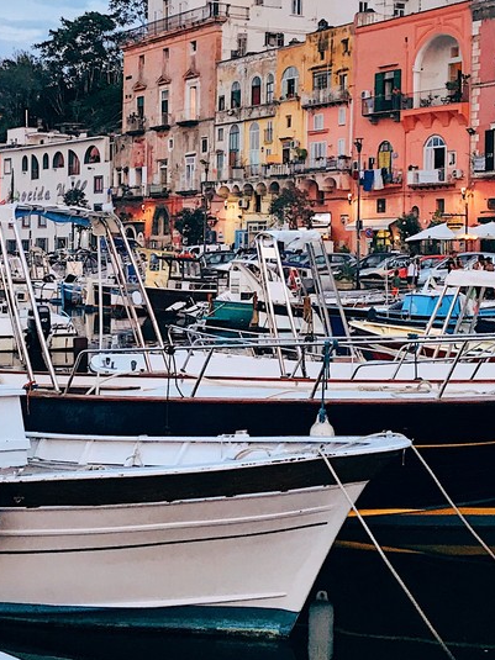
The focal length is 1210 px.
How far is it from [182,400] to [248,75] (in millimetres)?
42956

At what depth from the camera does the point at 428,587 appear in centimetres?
1180

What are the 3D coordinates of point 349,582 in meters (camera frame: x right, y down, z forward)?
(0.98, 2.45, 11.99)

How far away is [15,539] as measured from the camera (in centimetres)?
908

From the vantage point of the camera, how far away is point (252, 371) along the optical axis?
15750 millimetres

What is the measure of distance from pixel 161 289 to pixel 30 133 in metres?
38.7

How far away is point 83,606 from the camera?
30.6ft

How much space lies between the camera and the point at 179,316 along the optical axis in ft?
89.8

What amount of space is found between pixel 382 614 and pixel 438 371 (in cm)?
501

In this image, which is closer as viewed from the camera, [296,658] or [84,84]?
[296,658]

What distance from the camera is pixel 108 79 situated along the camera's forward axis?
7020 centimetres

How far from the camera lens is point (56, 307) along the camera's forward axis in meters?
30.3

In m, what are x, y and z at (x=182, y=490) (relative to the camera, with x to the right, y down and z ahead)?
(-0.48, 1.16, 8.80)

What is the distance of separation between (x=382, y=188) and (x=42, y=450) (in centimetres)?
3778

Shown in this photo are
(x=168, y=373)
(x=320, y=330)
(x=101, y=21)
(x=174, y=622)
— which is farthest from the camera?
(x=101, y=21)

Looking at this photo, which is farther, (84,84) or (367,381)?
(84,84)

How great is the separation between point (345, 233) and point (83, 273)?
23.0 metres

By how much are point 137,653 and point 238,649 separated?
0.78 m

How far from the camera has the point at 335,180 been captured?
50099 millimetres

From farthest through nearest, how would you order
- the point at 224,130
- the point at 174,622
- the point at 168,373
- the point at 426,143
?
the point at 224,130, the point at 426,143, the point at 168,373, the point at 174,622

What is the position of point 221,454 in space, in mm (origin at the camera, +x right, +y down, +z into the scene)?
(-233, 1077, 10554)

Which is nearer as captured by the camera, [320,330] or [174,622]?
[174,622]

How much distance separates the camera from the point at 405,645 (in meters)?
10.2
